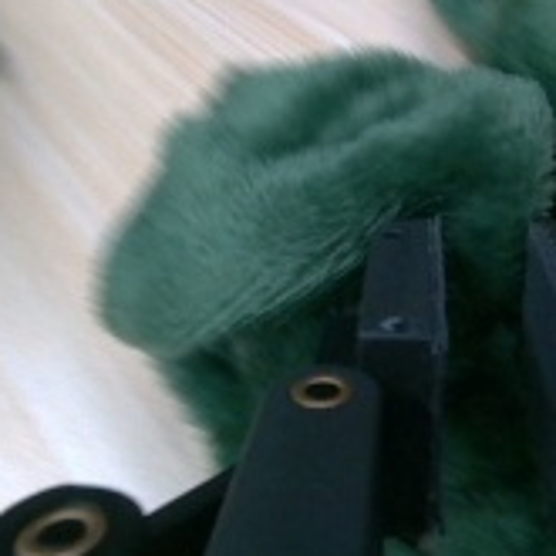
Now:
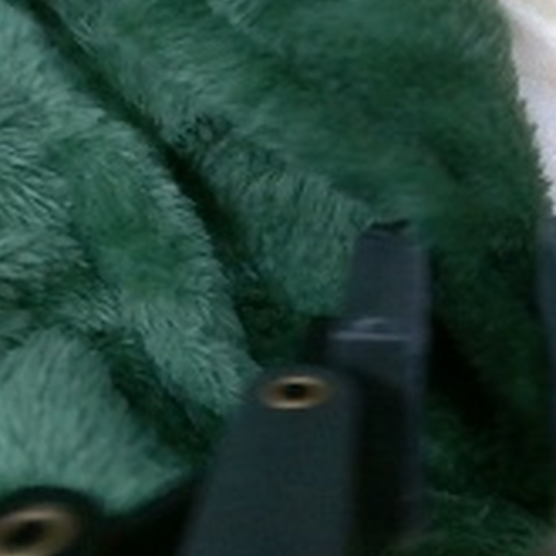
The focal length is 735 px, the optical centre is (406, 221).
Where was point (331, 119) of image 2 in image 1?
out of view
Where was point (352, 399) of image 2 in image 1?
on the gripper
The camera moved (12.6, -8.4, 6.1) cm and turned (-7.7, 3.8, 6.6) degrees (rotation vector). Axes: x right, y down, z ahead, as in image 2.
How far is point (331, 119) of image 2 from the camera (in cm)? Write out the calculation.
Match in image 1: out of view, so can't triangulate
Depth ≈ 8.1 cm
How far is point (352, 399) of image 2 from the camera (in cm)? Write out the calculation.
Match in image 1: it moves with the camera, so can't triangulate
Depth ≈ 6.4 cm
